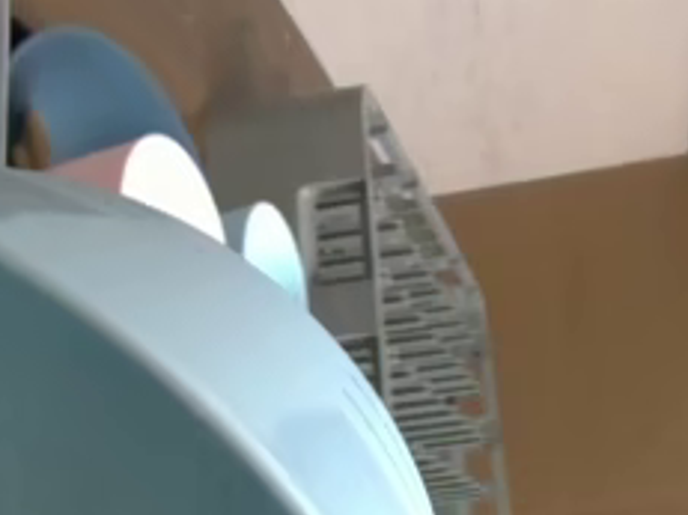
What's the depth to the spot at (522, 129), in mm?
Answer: About 1064mm
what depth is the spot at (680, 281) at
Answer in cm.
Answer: About 111.2cm
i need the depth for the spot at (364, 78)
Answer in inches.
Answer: About 37.2in
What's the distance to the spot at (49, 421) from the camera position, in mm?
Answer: About 126mm
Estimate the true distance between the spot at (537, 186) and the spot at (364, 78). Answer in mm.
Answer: About 350mm
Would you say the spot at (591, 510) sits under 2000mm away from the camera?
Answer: Yes
